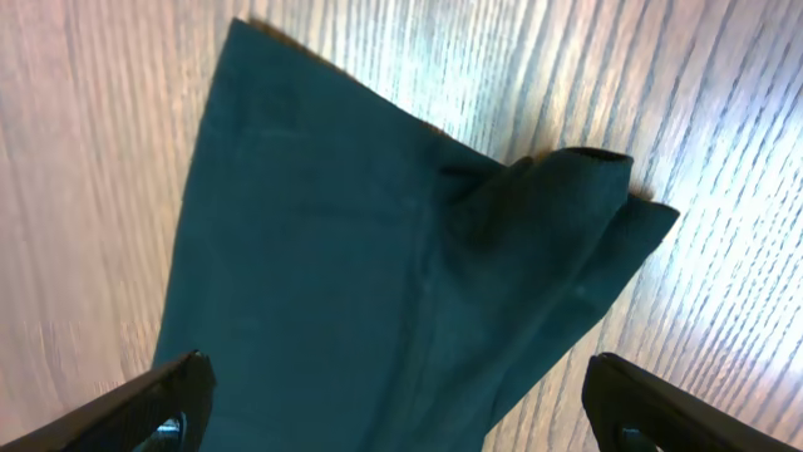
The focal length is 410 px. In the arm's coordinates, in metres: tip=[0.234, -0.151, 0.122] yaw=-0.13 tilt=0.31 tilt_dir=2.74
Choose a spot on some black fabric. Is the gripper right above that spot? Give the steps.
Black fabric: at (399, 269)
Going straight down, the gripper lands at: (472, 210)
Gap right in the picture ≈ -0.039 m
Gap up in the picture ≈ -0.040 m
Picture right, in the arm's axes = (cos(yaw), sin(yaw)) = (cos(-0.13), sin(-0.13)) = (0.992, -0.130)
Picture up, in the arm's axes = (-sin(yaw), cos(yaw)) = (0.130, 0.992)
Move = gap right · picture right + gap up · picture up = -0.039 · (0.992, -0.130) + (-0.040) · (0.130, 0.992) = (-0.044, -0.035) m
Target = tip + move = (0.234, -0.151) + (-0.044, -0.035) = (0.190, -0.186) m
Distance to move = √((-0.044)² + (-0.035)²) = 0.056 m
Lined up (within 0.02 m)? 0.056 ≥ 0.02, so no
